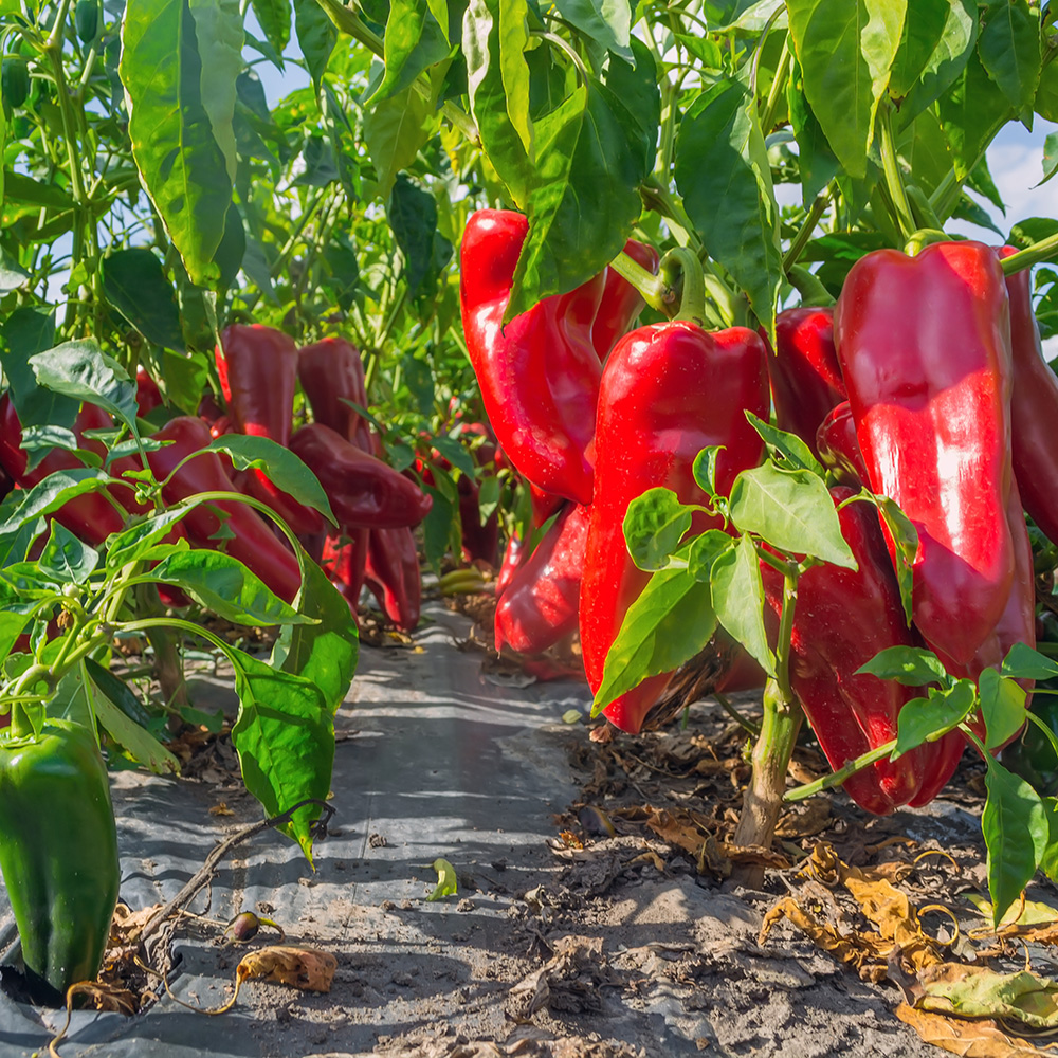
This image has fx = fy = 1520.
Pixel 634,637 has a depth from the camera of 56.2 centimeters.
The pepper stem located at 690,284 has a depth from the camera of 61.9 centimeters.
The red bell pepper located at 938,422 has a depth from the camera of 56.7 centimeters.
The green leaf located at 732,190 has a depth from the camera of 55.3 centimeters.
